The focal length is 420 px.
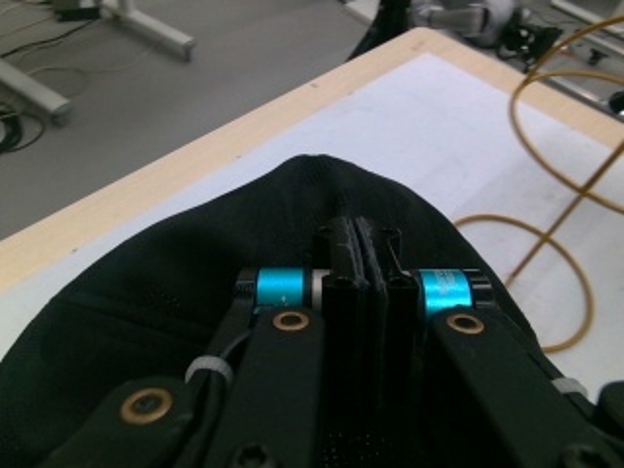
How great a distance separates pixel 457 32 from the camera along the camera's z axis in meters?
1.90

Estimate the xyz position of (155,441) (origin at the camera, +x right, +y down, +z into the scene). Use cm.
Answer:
(-1.9, 2.5, 5.1)

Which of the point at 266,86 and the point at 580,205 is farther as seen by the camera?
the point at 266,86

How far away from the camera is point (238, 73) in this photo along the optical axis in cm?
168.4

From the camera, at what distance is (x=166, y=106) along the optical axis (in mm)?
1520

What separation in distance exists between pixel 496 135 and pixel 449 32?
1598 mm

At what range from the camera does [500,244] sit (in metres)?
0.45

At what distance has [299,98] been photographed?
1.969 ft

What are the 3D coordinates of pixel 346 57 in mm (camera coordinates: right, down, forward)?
(149, -767, 1835)

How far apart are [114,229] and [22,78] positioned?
1.40 m

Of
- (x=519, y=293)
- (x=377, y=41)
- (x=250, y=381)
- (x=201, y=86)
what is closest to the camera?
(x=250, y=381)

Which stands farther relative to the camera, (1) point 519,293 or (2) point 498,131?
(2) point 498,131

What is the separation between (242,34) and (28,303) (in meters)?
1.79

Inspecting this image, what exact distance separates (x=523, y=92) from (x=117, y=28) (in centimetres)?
175.8

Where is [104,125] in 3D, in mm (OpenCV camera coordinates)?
(-703, -367, 1429)

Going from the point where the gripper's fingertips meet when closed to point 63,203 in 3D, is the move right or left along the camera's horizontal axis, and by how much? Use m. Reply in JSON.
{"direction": "left", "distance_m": 0.725}

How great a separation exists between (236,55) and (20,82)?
789mm

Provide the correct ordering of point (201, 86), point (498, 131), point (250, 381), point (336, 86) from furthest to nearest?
point (201, 86)
point (336, 86)
point (498, 131)
point (250, 381)

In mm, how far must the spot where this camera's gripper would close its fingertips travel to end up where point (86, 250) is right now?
355

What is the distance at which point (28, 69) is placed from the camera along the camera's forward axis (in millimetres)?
1575

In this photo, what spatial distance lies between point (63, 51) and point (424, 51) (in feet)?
5.13

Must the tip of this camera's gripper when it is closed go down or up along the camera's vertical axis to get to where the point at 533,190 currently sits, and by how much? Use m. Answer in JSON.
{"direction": "up", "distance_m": 0.060}

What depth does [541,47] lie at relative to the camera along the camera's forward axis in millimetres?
1777

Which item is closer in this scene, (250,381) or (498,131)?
(250,381)

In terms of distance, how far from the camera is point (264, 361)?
0.06 metres

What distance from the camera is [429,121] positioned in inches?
22.35

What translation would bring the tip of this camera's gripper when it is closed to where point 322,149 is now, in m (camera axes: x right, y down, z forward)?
(0.003, -0.110, 0.398)
